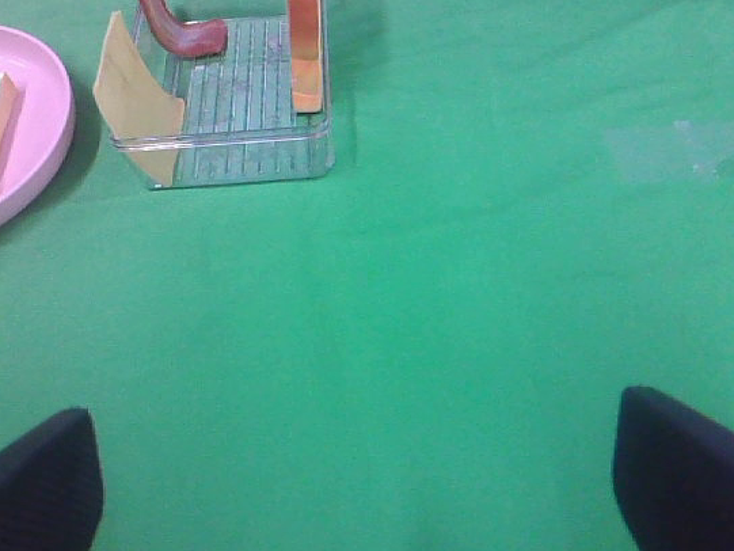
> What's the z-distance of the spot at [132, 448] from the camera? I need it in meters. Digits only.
0.341
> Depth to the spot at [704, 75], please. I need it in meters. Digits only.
0.469
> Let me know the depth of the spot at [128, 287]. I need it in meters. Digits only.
0.394
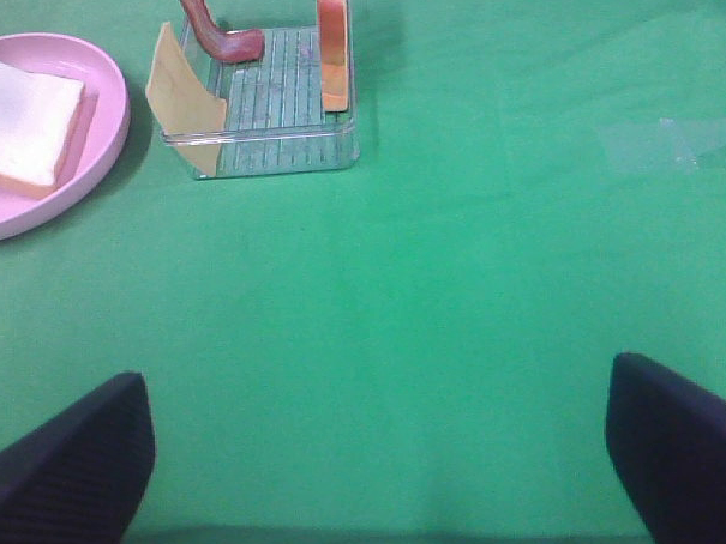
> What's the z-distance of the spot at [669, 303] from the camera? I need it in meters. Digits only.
0.358
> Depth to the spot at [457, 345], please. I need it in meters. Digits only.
0.354
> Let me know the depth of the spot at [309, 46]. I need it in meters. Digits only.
0.513
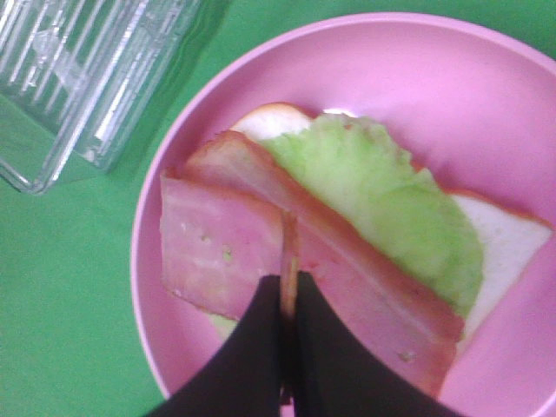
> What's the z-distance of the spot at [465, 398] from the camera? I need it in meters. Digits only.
0.189
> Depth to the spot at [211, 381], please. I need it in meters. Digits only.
0.071
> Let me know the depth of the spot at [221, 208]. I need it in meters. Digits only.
0.168
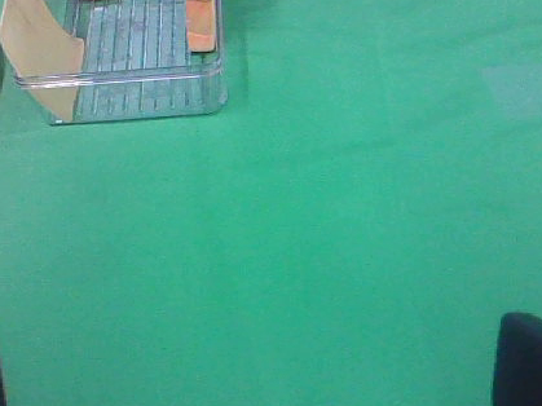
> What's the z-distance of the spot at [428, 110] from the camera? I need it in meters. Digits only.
0.430
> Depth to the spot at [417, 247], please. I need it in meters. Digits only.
0.374
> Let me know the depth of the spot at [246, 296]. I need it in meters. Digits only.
0.359
